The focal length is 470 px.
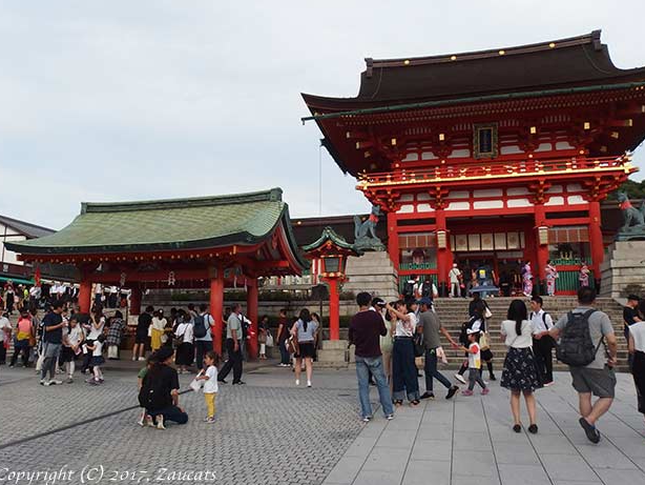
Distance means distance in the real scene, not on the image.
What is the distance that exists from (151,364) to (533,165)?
19.9 meters

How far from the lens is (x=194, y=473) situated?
489 centimetres

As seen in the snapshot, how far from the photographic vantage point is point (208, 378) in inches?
280

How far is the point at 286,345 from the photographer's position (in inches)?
593

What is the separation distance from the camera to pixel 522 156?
895 inches

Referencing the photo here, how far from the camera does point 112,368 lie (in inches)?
543

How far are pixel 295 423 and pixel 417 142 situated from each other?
19212 millimetres

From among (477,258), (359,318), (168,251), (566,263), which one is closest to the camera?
(359,318)

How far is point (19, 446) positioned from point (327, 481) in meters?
4.00

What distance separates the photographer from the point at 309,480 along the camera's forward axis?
4.68m

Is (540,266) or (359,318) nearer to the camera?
(359,318)

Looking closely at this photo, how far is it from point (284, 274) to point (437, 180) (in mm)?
9082

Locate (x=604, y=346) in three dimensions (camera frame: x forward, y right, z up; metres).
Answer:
(5.83, 3.48, -1.28)

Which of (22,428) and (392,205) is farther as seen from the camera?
(392,205)

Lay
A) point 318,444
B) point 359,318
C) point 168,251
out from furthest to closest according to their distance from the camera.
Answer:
point 168,251 → point 359,318 → point 318,444

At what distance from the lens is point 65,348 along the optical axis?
37.8 ft

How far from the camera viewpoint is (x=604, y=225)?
25.1 metres

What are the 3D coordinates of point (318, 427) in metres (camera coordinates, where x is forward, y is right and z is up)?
(6.80, -0.05, -2.66)

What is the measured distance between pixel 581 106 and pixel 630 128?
4.33m

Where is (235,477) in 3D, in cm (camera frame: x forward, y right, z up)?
(477, -88, -237)

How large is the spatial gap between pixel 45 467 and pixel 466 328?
725 centimetres

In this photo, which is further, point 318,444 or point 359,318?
point 359,318

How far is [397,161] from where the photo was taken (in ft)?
78.3
